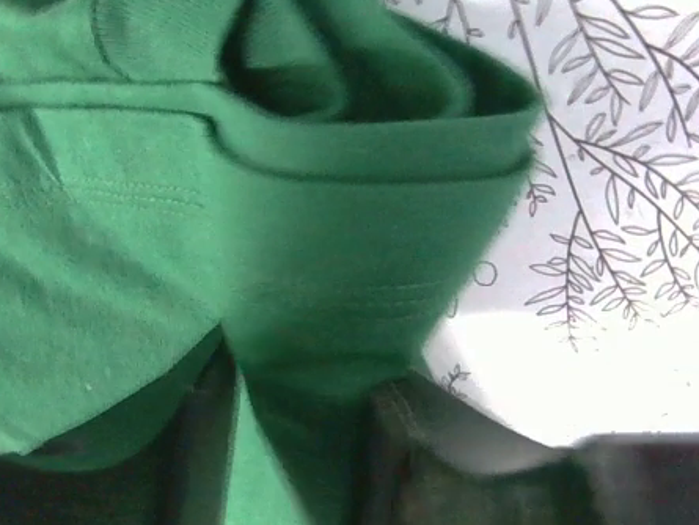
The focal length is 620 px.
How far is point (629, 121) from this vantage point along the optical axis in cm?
12.8

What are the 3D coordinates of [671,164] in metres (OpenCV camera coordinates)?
(0.065, -0.020, 0.129)

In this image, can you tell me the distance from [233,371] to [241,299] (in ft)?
0.097

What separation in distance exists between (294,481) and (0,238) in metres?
0.090

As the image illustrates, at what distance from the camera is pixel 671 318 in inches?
5.64

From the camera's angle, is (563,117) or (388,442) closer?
(388,442)

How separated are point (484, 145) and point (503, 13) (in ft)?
0.151

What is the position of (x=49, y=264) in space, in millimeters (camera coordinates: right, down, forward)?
(-73, 1, 143)

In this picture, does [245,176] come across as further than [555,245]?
No

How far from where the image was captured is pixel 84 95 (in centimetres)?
12.1

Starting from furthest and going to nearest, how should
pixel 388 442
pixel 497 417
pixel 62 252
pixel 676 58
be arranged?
pixel 497 417, pixel 62 252, pixel 676 58, pixel 388 442

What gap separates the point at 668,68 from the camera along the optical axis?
0.122 metres

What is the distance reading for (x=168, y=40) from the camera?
10.5cm

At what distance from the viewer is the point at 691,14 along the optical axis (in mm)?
117

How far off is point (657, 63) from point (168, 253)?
10.8cm

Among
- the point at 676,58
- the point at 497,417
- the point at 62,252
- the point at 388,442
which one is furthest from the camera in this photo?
the point at 497,417

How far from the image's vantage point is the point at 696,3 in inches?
4.57

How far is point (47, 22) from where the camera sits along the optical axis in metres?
0.110

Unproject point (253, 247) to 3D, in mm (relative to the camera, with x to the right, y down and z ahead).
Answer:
(-16, -3, 103)

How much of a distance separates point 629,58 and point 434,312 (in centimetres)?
6.3

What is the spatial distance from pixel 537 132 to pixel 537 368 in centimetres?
5.9

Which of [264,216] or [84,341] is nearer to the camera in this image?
[264,216]

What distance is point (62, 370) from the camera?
6.01 inches
